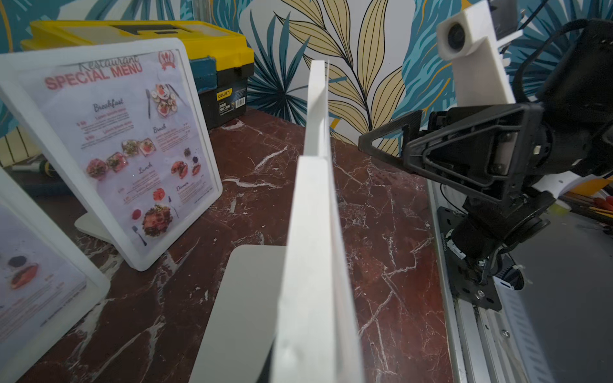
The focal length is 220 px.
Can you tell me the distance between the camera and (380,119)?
631mm

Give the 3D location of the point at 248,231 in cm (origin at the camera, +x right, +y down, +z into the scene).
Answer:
(-9.2, 6.1, 34.9)

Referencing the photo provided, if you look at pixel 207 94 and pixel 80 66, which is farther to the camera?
pixel 207 94

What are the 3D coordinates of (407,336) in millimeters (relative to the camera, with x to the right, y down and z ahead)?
(132, 177, 282)

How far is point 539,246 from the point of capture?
45.3cm

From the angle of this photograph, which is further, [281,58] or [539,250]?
[281,58]

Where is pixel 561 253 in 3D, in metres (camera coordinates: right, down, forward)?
(0.534, 0.122, 0.451)

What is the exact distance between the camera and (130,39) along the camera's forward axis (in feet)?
1.136

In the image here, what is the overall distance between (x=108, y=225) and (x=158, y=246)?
0.237ft

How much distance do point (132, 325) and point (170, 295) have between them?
0.134ft

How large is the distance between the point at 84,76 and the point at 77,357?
24.5 cm

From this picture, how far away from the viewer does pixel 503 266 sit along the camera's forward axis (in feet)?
1.280

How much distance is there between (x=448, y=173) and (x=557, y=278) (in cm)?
46.2

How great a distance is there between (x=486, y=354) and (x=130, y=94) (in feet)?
1.701

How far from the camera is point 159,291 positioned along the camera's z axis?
0.264 meters

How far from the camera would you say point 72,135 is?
0.186 m

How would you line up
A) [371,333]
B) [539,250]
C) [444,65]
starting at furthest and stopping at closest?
[444,65], [539,250], [371,333]

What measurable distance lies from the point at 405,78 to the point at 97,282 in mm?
682

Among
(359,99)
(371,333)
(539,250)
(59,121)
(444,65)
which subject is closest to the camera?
(59,121)

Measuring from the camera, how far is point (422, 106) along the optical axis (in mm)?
575

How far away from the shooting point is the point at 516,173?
0.514ft

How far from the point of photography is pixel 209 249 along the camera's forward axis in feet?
1.033

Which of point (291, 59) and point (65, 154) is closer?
point (65, 154)
